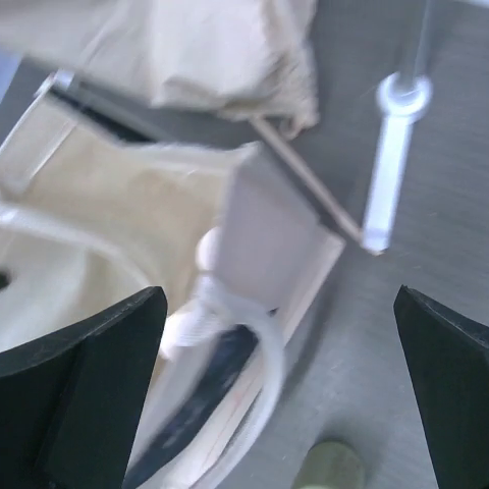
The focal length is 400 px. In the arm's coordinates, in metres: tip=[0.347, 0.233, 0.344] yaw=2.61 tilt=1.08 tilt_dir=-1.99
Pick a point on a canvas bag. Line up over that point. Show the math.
Canvas bag: at (234, 58)
Where the gripper would land: (341, 318)
Error right in the picture ≈ -0.092 m
Error up in the picture ≈ 0.260 m
Picture right, in the arm's axes = (cos(yaw), sin(yaw)) = (cos(2.61), sin(2.61)) = (-0.862, 0.507)
Picture up, in the arm's axes = (-sin(yaw), cos(yaw)) = (-0.507, -0.862)
Move = error right × picture right + error up × picture up = -0.092 × (-0.862, 0.507) + 0.260 × (-0.507, -0.862) = (-0.053, -0.271) m
Goal = tip + move = (0.347, 0.233) + (-0.053, -0.271) = (0.294, -0.038) m
Distance to move = √((-0.053)² + (-0.271)²) = 0.276 m
Lined up already (within 0.02 m)? 0.276 ≥ 0.02, so no
